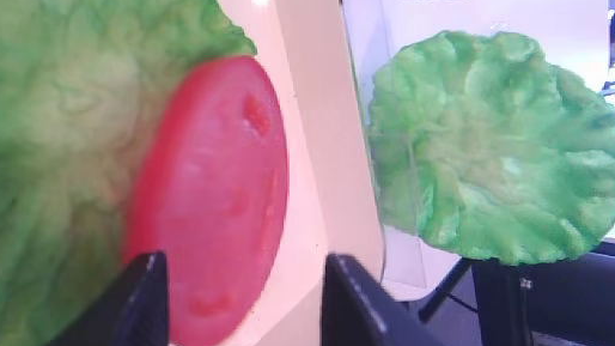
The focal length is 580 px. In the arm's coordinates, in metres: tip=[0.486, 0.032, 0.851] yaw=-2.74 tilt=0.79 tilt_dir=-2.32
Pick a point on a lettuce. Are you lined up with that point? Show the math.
Lettuce: pixel (16, 120)
Going straight down, the gripper lands at: (156, 247)
Gap right in the picture: about -0.026 m
Gap up in the picture: about 0.032 m
Picture right, in the arm's axes = (cos(yaw), sin(yaw)) = (cos(-2.74), sin(-2.74)) = (-0.920, -0.391)
Picture up, in the arm's axes = (-sin(yaw), cos(yaw)) = (0.391, -0.920)
Move = gap right * picture right + gap up * picture up = -0.026 * (-0.920, -0.391) + 0.032 * (0.391, -0.920) = (0.036, -0.019) m
Target = tip + move = (0.486, 0.032) + (0.036, -0.019) = (0.522, 0.013) m
Distance to move = sqrt(0.036^2 + (-0.019)^2) = 0.041 m
Lined up (within 0.02 m)? 0.041 >= 0.02, so no
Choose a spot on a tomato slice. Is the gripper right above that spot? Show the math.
Tomato slice: pixel (212, 196)
Going straight down, the gripper lands at: (156, 247)
Gap right in the picture: about 0.019 m
Gap up in the picture: about 0.011 m
Picture right, in the arm's axes = (cos(yaw), sin(yaw)) = (cos(-2.74), sin(-2.74)) = (-0.920, -0.391)
Picture up, in the arm's axes = (-sin(yaw), cos(yaw)) = (0.391, -0.920)
Move = gap right * picture right + gap up * picture up = 0.019 * (-0.920, -0.391) + 0.011 * (0.391, -0.920) = (-0.013, -0.018) m
Target = tip + move = (0.486, 0.032) + (-0.013, -0.018) = (0.473, 0.014) m
Distance to move = sqrt((-0.013)^2 + (-0.018)^2) = 0.022 m
Lined up (within 0.02 m)? 0.022 >= 0.02, so no
